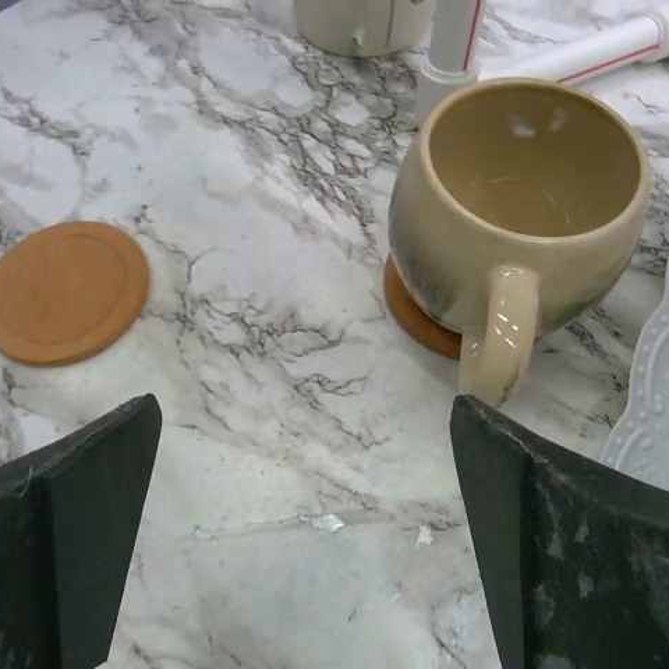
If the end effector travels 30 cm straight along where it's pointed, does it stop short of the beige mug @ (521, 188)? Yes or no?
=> No
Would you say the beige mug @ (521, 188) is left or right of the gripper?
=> Right
